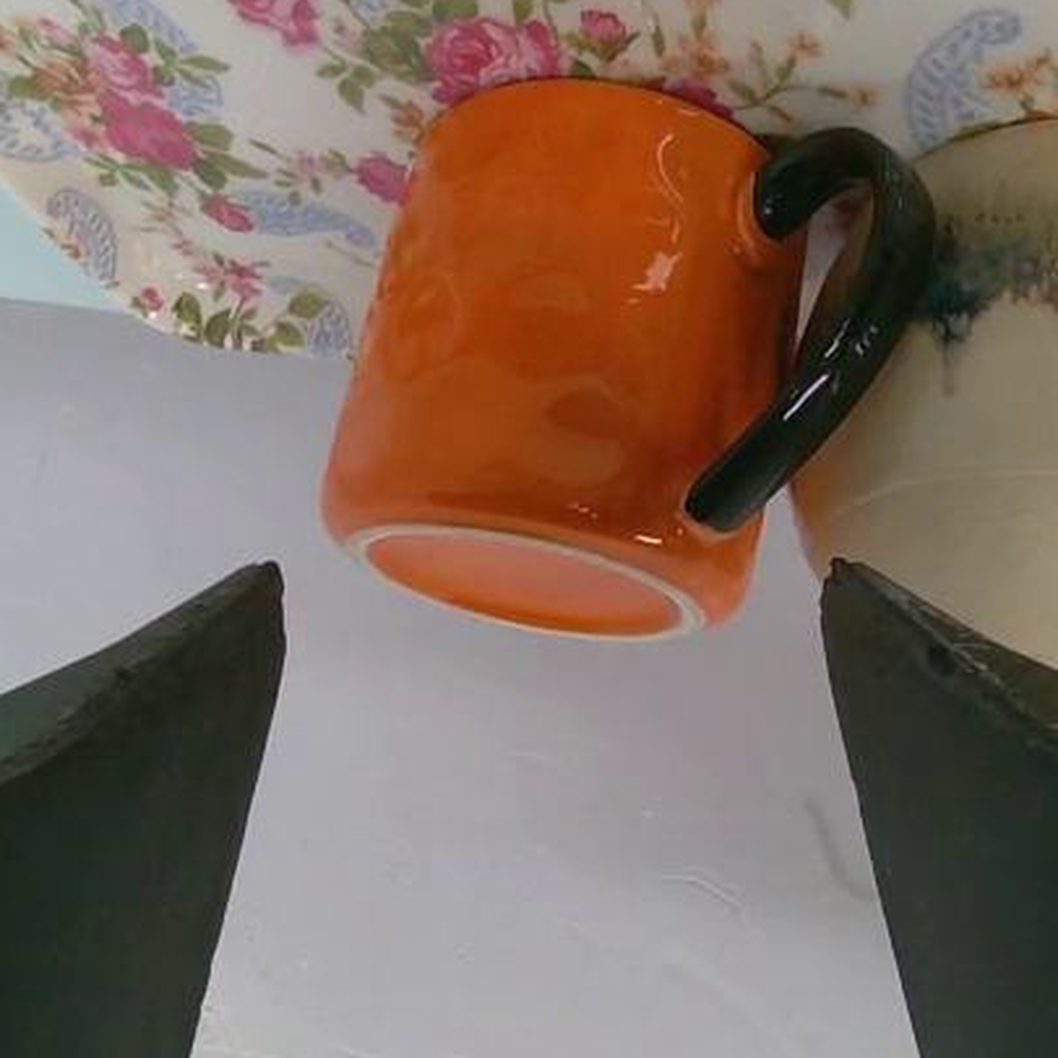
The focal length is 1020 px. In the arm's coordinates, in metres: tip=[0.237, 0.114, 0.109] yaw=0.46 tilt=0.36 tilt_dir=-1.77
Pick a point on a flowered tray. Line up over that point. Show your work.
Flowered tray: at (196, 32)
Spot straight below the gripper: (639, 211)
Offset right in the image ≈ -0.093 m
Offset up in the image ≈ -0.004 m
Image right, in the arm's axes = (cos(yaw), sin(yaw)) = (cos(0.46), sin(0.46)) = (0.896, 0.444)
Image up, in the arm's axes = (-sin(yaw), cos(yaw)) = (-0.444, 0.896)
Move = offset right × image right + offset up × image up = -0.093 × (0.896, 0.444) + (-0.004) × (-0.444, 0.896) = (-0.082, -0.045) m
Target = tip + move = (0.237, 0.114) + (-0.082, -0.045) = (0.155, 0.069) m
Distance to move = √((-0.082)² + (-0.045)²) = 0.094 m
Already lined up (within 0.02 m)? 0.094 ≥ 0.02, so no
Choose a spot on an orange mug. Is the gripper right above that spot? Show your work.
Orange mug: at (571, 428)
Spot straight below the gripper: (639, 211)
Offset right in the image ≈ -0.003 m
Offset up in the image ≈ -0.009 m
Image right, in the arm's axes = (cos(yaw), sin(yaw)) = (cos(0.46), sin(0.46)) = (0.896, 0.444)
Image up, in the arm's axes = (-sin(yaw), cos(yaw)) = (-0.444, 0.896)
Move = offset right × image right + offset up × image up = -0.003 × (0.896, 0.444) + (-0.009) × (-0.444, 0.896) = (0.001, -0.009) m
Target = tip + move = (0.237, 0.114) + (0.001, -0.009) = (0.238, 0.105) m
Distance to move = √(0.001² + (-0.009)²) = 0.009 m
Lined up (within 0.02 m)? 0.009 < 0.02, so yes
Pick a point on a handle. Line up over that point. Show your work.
Handle: at (856, 327)
Spot straight below the gripper: (639, 211)
Offset right in the image ≈ 0.038 m
Offset up in the image ≈ 0.005 m, after correcting for the viewing angle (in raw pixels, the point is below the landing spot)
Image right, in the arm's axes = (cos(yaw), sin(yaw)) = (cos(0.46), sin(0.46)) = (0.896, 0.444)
Image up, in the arm's axes = (-sin(yaw), cos(yaw)) = (-0.444, 0.896)
Move = offset right × image right + offset up × image up = 0.038 × (0.896, 0.444) + 0.005 × (-0.444, 0.896) = (0.032, 0.021) m
Target = tip + move = (0.237, 0.114) + (0.032, 0.021) = (0.269, 0.135) m
Distance to move = √(0.032² + 0.021²) = 0.038 m
Already lined up (within 0.02 m)? 0.038 ≥ 0.02, so no
